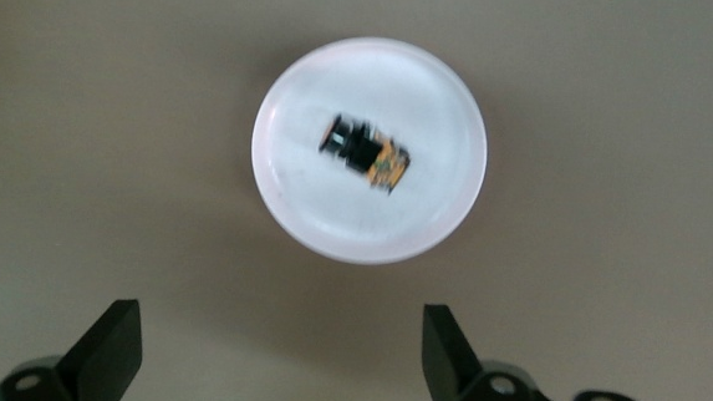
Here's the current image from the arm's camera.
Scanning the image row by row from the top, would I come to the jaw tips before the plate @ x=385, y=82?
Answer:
No
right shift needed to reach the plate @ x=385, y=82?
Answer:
Yes
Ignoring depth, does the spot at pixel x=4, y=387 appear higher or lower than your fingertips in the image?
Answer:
Lower
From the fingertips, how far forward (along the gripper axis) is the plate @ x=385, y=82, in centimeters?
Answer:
21.7 centimeters
